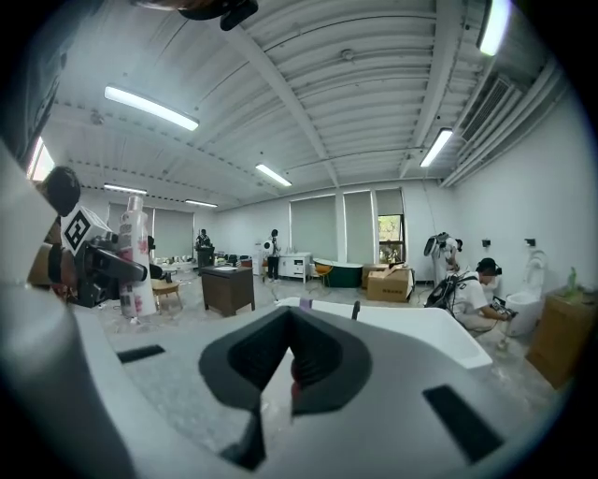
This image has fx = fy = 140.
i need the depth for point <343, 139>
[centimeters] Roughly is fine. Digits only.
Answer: 209
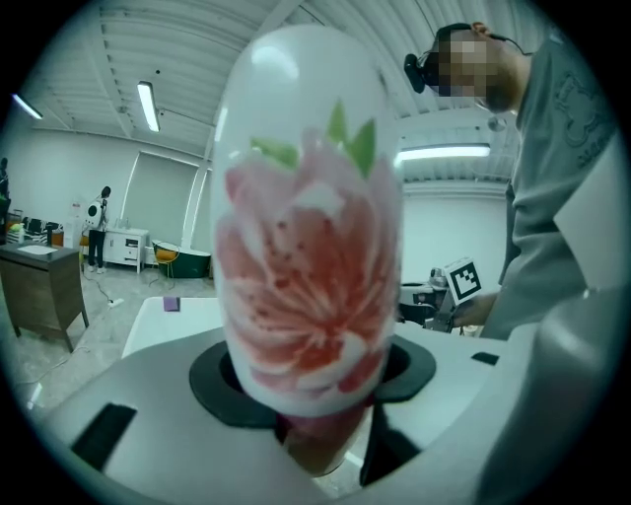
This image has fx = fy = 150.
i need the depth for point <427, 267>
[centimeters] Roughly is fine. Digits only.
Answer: 232
